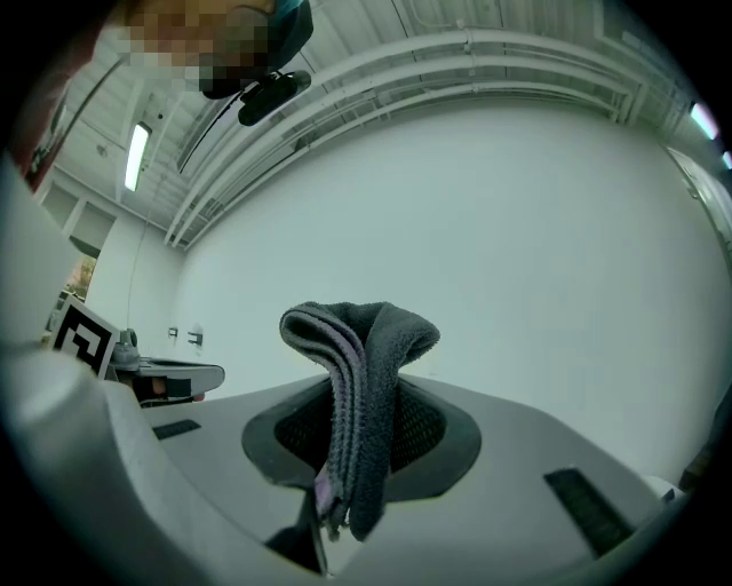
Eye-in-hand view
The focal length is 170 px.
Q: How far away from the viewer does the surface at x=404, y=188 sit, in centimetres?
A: approx. 70.8cm
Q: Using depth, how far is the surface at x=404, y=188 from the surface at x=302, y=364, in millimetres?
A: approx. 866mm
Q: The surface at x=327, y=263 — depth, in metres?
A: approx. 0.737m
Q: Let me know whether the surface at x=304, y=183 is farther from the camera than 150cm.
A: no
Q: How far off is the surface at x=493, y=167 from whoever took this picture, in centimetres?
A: approx. 55.9cm
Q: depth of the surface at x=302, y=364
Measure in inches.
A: approx. 24.4in
